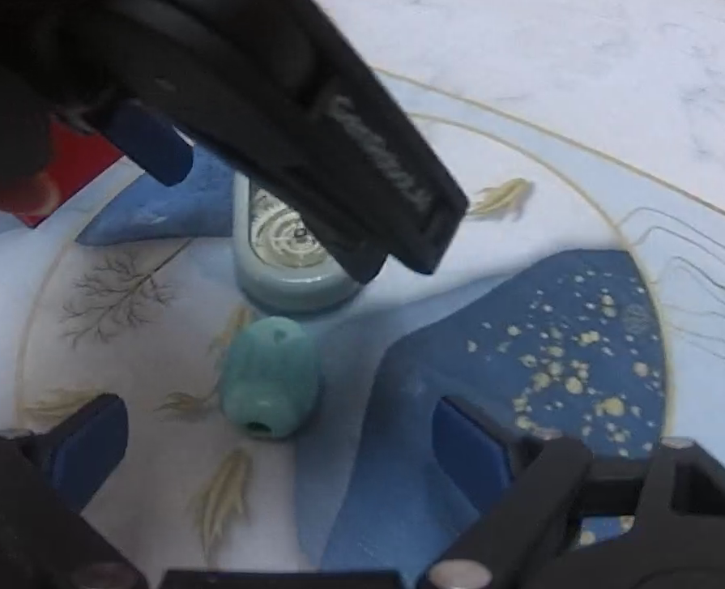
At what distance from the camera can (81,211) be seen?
25.1 cm

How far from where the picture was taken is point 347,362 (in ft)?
0.678

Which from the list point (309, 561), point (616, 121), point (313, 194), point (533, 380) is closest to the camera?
point (313, 194)

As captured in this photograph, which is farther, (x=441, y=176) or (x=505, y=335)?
(x=505, y=335)

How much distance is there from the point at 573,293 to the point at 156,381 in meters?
0.158

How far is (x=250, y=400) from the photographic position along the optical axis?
0.176m

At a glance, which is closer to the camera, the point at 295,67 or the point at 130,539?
the point at 295,67

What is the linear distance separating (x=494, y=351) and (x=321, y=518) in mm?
83

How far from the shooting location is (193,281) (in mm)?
227

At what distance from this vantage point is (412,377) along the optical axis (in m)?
0.204

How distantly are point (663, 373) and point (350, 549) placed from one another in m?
0.128

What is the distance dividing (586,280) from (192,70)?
7.44 inches

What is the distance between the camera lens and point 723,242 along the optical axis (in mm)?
240

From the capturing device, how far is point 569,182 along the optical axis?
261mm

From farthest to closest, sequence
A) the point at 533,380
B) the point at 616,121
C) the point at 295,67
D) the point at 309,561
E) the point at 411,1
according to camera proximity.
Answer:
1. the point at 411,1
2. the point at 616,121
3. the point at 533,380
4. the point at 309,561
5. the point at 295,67

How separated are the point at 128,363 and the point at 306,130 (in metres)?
0.145

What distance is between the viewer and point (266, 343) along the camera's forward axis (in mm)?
185

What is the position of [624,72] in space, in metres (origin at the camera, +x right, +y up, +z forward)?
(0.161, 0.129, 0.320)

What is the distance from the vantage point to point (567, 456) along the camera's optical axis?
9.1 centimetres

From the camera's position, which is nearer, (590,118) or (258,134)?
(258,134)

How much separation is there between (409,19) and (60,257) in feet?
0.828

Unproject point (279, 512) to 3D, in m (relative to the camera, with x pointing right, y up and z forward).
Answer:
(-0.024, -0.067, 0.175)

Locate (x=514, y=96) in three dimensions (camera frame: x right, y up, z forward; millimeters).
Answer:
(83, 103, 300)
